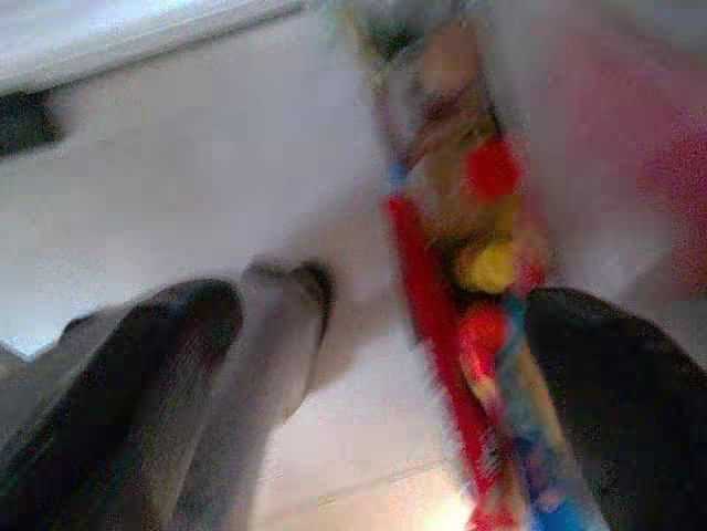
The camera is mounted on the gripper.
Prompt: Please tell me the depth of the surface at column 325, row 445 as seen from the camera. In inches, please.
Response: 25.3 in.

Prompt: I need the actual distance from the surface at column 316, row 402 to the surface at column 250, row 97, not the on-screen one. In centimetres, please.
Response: 44.2 cm.

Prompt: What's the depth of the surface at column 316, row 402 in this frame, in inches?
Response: 25.3 in.

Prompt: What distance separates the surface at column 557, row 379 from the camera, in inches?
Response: 3.5 in.

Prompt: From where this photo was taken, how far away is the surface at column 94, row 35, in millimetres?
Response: 539 mm.

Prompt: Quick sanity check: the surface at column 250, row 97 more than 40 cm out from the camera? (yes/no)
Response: Yes.

